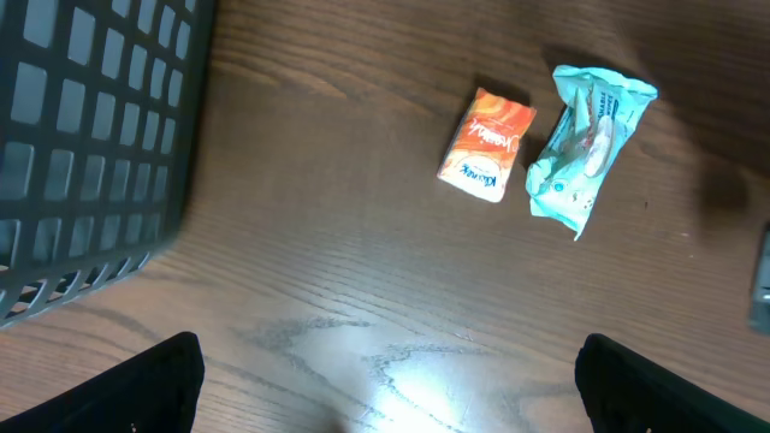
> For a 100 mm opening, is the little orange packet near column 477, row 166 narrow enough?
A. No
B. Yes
B
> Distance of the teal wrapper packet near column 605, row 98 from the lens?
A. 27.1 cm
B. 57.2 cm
A
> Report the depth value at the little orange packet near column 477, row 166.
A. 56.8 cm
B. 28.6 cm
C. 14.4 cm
B
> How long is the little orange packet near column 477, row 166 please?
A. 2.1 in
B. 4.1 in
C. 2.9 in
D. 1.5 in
C
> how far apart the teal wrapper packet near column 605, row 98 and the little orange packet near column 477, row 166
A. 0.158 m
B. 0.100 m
B
